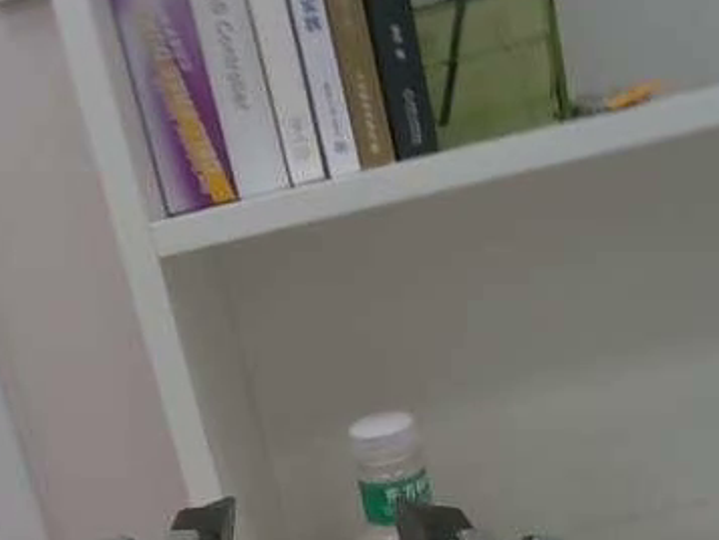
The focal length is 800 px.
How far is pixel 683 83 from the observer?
65.4 centimetres

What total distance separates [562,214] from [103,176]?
392 mm

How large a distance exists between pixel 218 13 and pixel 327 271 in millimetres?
254

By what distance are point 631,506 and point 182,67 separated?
521 millimetres

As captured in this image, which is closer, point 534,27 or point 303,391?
point 534,27

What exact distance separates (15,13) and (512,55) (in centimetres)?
38.2

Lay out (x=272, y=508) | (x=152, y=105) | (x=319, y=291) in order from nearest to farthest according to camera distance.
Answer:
(x=152, y=105) < (x=272, y=508) < (x=319, y=291)

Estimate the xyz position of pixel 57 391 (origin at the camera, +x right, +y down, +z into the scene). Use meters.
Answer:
(-0.258, 0.104, 0.651)

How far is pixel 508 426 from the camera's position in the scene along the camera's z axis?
67.7cm

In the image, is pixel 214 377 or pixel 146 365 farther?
pixel 146 365

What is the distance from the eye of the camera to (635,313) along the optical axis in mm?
673

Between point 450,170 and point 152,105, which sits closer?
point 450,170

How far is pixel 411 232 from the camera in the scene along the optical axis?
2.139 ft

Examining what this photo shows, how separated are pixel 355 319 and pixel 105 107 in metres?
0.317

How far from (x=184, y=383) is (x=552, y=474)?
394mm

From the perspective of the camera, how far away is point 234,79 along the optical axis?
452mm

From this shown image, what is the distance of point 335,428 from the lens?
666 millimetres

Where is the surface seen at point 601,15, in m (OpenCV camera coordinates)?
(0.181, -0.192, 0.644)

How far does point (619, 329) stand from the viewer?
0.674 m

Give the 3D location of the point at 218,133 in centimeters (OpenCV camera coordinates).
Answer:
(-8.1, -7.7, 45.6)

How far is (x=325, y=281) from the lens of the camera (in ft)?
2.138

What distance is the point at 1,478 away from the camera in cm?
64.8

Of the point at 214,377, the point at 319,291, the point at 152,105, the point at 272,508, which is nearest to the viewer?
the point at 152,105
